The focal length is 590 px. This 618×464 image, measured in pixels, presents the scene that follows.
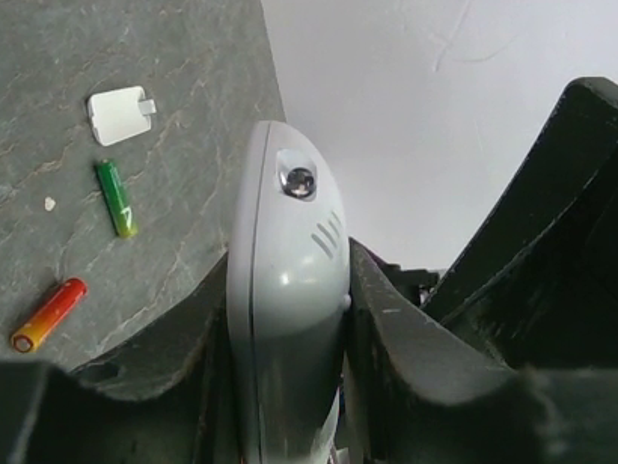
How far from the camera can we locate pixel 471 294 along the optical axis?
0.154 m

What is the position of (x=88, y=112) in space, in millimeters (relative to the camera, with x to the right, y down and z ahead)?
(-115, -62, 302)

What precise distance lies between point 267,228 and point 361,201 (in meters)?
0.697

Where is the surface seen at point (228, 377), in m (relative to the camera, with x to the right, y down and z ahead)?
(-0.013, 0.024, 0.098)

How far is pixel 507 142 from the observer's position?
724 mm

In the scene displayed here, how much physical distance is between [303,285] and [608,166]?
9.3 centimetres

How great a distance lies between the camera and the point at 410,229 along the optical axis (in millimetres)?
794

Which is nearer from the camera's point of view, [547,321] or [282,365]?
[282,365]

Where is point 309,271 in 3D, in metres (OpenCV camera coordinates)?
(0.000, 0.006, 0.092)

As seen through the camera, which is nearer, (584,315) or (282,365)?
(282,365)

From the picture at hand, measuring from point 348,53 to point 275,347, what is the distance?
65.3cm

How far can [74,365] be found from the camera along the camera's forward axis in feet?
0.900

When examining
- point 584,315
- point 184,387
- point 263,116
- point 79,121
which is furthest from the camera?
point 263,116

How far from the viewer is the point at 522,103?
2.304ft

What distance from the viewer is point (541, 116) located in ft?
2.315

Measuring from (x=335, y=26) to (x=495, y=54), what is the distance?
19.2cm

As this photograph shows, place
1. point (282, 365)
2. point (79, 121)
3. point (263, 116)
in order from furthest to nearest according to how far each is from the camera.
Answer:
point (263, 116)
point (79, 121)
point (282, 365)

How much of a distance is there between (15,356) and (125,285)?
8.9 cm

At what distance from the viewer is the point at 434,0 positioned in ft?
2.181

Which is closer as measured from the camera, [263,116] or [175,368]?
[175,368]

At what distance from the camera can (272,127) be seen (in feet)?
0.360

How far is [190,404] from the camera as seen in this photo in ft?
0.229

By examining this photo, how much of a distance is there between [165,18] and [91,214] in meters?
0.177
